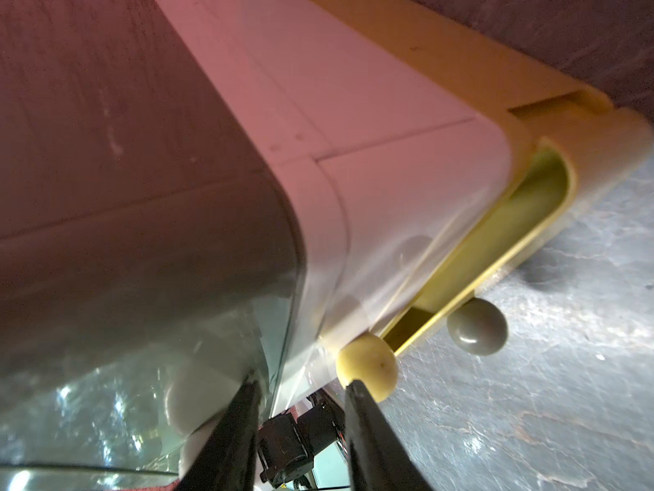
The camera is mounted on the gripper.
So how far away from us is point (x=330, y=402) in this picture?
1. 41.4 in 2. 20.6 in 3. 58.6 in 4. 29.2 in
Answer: 2. 20.6 in
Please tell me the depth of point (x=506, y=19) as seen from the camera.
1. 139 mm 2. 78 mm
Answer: 1. 139 mm
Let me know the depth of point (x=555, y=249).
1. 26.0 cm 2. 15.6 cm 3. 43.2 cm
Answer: 2. 15.6 cm
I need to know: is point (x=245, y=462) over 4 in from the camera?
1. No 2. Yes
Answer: 1. No
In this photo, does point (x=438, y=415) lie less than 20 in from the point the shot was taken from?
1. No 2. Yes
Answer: 2. Yes
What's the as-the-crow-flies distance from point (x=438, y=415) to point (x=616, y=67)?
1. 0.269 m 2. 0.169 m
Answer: 1. 0.269 m
